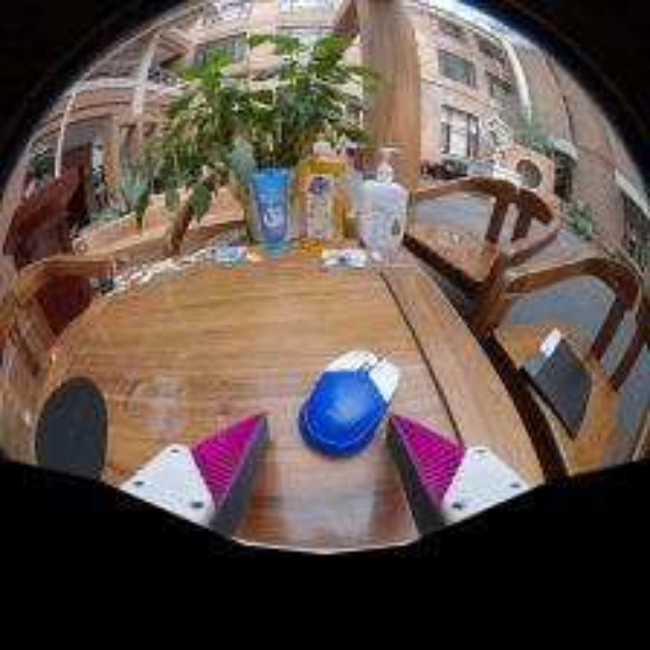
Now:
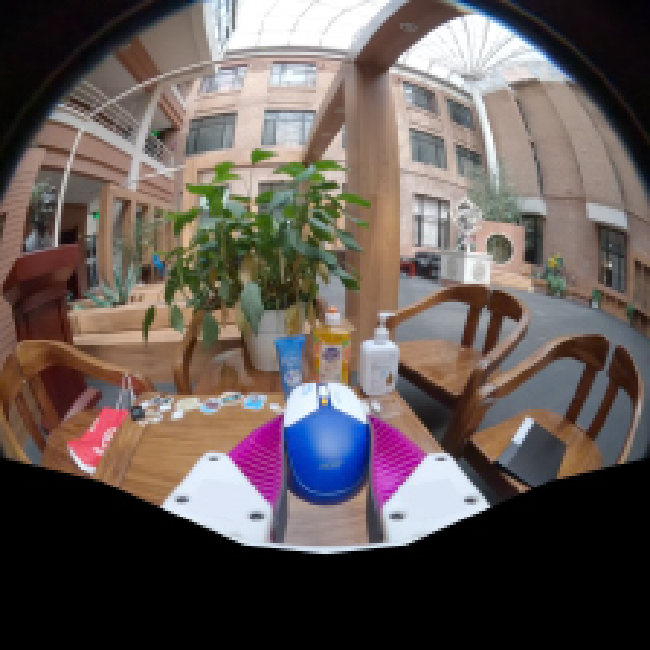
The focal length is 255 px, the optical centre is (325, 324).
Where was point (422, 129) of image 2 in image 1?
[450, 51]
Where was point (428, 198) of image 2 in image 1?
[456, 111]
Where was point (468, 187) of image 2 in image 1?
[499, 109]
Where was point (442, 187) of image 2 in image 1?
[471, 103]
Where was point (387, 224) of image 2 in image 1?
[407, 109]
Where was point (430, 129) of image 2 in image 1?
[459, 53]
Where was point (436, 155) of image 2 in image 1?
[466, 75]
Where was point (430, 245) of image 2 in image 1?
[459, 154]
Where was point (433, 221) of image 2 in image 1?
[462, 133]
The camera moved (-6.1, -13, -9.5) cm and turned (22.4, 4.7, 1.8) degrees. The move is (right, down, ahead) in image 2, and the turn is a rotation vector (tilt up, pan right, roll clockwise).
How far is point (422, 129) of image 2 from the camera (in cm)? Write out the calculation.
Same point in image 1: (450, 51)
Lens distortion: too large to triangulate
Depth ≈ 560.3 cm
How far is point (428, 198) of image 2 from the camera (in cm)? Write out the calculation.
Same point in image 1: (456, 111)
Lens distortion: too large to triangulate
Depth ≈ 653.4 cm
